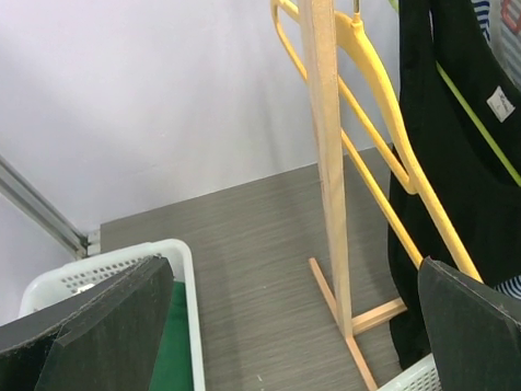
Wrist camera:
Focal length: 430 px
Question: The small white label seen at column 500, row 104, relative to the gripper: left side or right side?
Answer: right

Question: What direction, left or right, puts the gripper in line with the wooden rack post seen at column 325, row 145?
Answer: right

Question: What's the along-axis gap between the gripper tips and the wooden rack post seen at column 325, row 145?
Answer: 138 mm

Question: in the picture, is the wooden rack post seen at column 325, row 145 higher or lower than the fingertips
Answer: higher

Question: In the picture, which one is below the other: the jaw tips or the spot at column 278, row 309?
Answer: the spot at column 278, row 309

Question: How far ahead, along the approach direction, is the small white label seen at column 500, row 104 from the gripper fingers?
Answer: 176 mm

